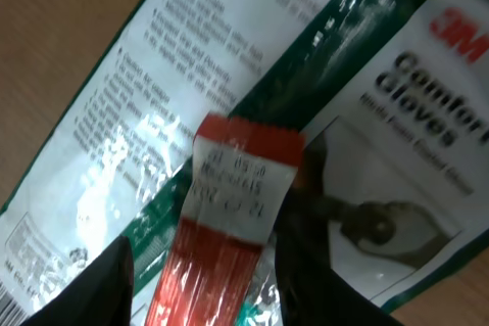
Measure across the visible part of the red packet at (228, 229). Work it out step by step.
True size ≈ 2.6 cm
Edges: (181, 217), (266, 240)
Apparent size = √((266 - 181)² + (240 - 217)²) = 88 px
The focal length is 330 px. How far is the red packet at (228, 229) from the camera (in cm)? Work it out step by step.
Distance = focal length · true size / apparent size = 330 · 2.6 / 88 = 9.8 cm
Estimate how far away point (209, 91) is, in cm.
10.9
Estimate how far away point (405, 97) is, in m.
0.093
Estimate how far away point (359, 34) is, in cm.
9.5
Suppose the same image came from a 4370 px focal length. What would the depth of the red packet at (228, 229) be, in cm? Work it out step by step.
Distance = focal length · true size / apparent size = 4370 · 2.6 / 88 = 129.1 cm
